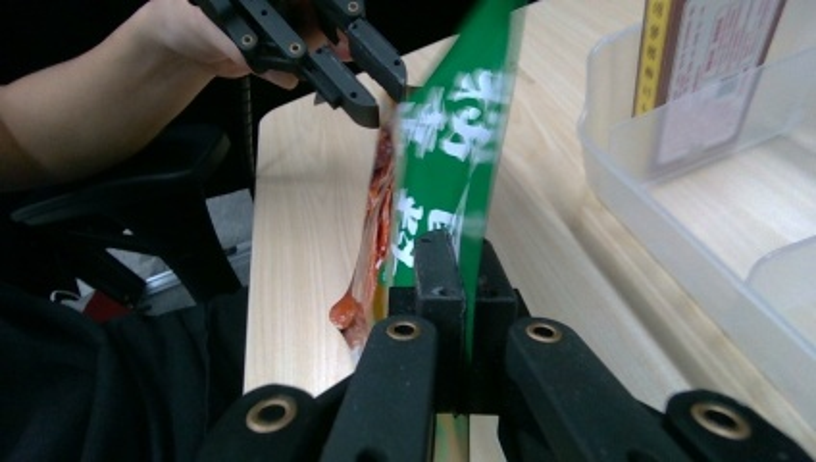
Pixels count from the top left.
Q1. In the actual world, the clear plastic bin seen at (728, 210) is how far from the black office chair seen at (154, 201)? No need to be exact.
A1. 482 millimeters

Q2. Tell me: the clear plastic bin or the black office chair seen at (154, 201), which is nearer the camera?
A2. the clear plastic bin

